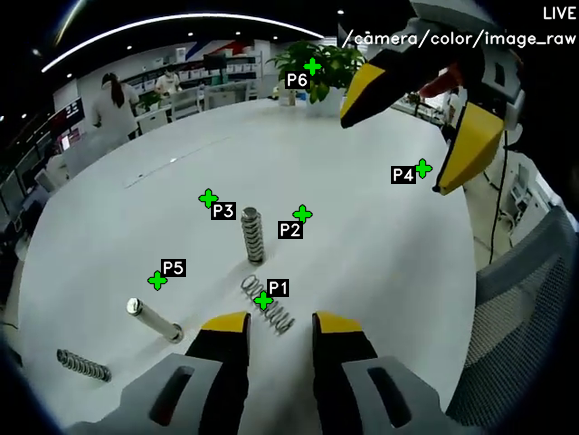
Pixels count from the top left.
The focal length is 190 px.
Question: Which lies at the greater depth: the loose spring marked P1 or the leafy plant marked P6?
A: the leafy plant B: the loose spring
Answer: A

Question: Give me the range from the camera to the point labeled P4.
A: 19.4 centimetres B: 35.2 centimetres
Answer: B

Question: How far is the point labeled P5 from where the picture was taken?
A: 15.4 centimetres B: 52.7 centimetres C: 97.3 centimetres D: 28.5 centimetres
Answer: A

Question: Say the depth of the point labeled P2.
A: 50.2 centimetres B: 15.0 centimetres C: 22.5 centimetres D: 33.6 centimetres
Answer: C

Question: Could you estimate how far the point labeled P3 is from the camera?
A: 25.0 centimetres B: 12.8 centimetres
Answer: A

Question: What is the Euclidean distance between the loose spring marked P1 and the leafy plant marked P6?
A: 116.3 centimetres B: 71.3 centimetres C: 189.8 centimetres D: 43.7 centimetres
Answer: B

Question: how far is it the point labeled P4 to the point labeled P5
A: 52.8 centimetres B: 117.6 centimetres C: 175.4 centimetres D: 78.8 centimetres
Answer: A

